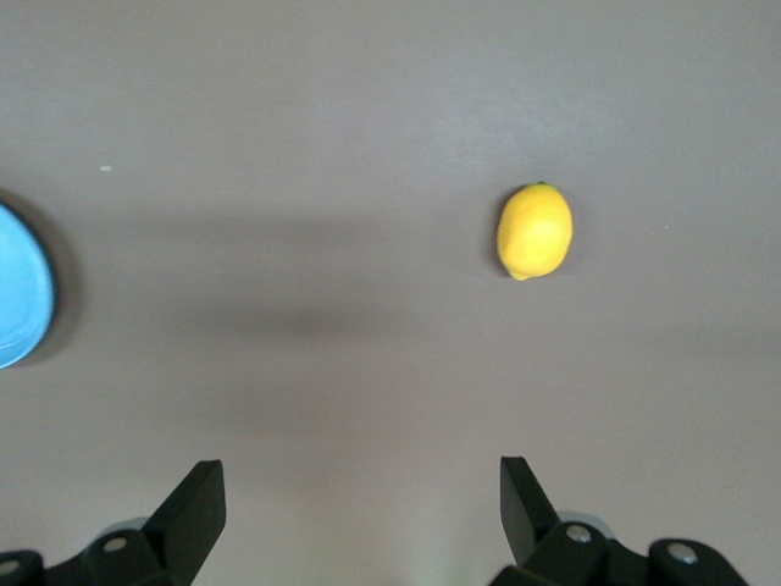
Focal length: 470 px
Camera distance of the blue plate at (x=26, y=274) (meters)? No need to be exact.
about 0.48 m
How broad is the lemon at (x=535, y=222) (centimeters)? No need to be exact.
about 6 cm
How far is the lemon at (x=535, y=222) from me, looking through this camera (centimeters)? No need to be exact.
about 41 cm
